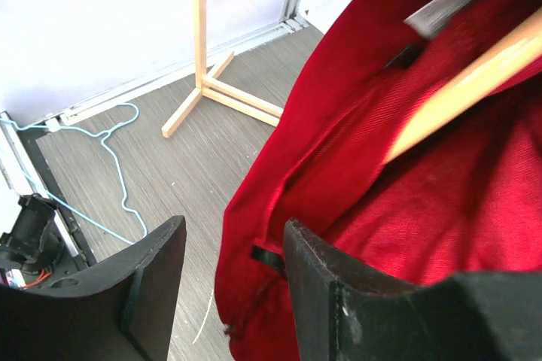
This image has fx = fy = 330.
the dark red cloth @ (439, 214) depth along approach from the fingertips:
1.1 cm
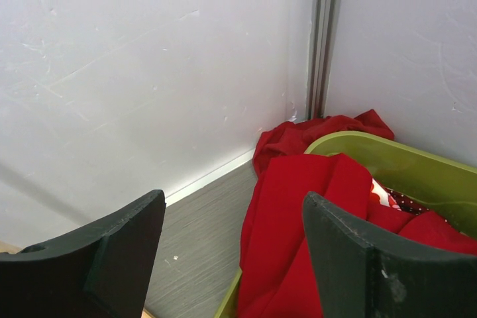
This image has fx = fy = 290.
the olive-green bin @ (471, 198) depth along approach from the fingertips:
12.4 cm
